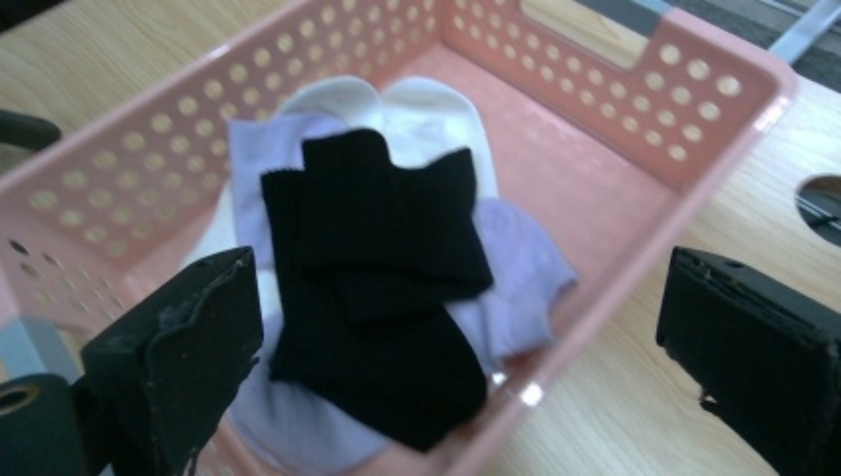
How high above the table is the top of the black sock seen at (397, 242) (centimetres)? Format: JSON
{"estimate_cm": 6.0}

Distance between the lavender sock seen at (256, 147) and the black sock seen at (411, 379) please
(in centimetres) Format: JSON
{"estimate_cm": 15.1}

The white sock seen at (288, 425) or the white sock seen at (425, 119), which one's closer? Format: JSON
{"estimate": "white sock seen at (288, 425)"}

